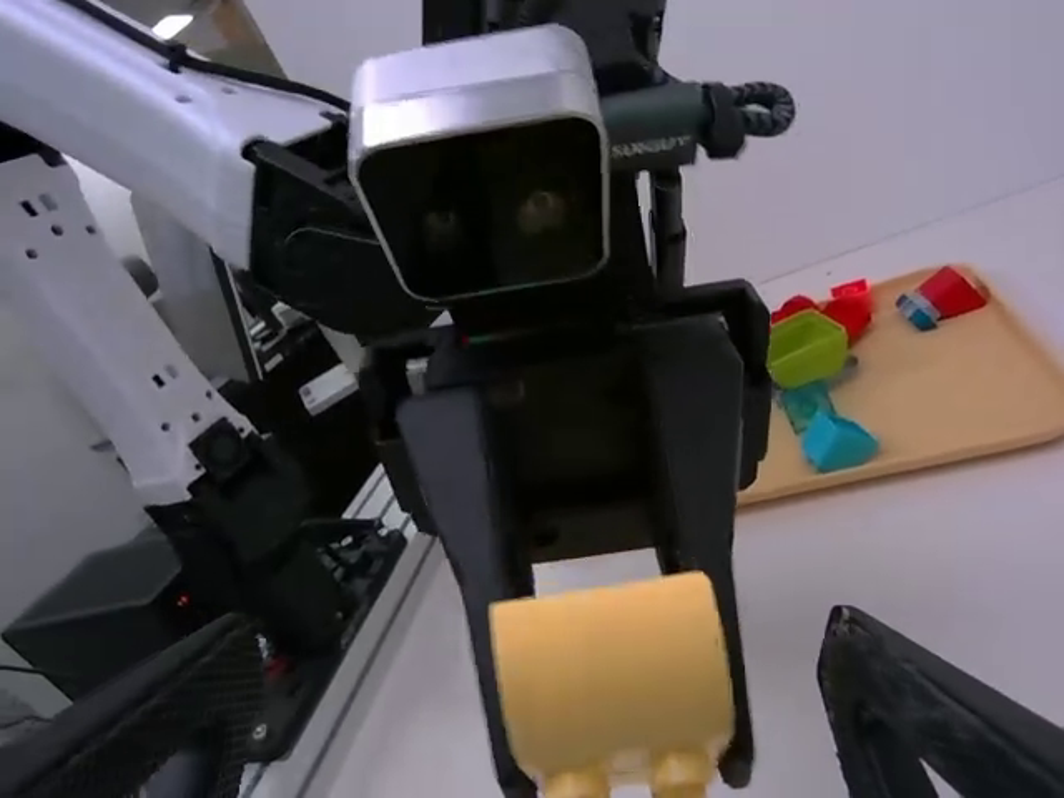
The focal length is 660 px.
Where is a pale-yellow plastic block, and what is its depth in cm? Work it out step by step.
Position in the image: (615, 682)
Endpoints: (502, 714), (729, 679)
Size in pixels = sqrt((729 - 502)^2 + (714 - 679)^2) = 230 px
Physical size ≈ 3.3 cm
Distance = focal length * physical size / size in pixels = 660 * 3.3 / 230 = 9.5 cm
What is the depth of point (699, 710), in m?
0.092
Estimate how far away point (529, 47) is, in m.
0.109
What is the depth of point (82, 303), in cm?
34.6
